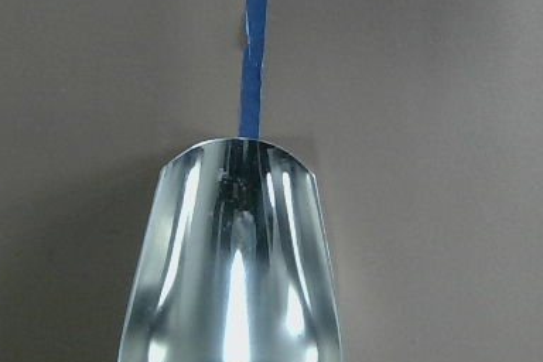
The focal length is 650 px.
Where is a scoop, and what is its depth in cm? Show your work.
Pixel: (229, 355)
Edges: (130, 300), (334, 300)
Size in the image = 334 − 130 = 204 px
Actual size ≈ 9.2 cm
Distance = focal length × actual size / size in the image = 650 × 9.2 / 204 = 29.3 cm
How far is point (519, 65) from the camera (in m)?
0.323
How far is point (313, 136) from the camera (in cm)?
32.1
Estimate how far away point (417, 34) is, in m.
0.320
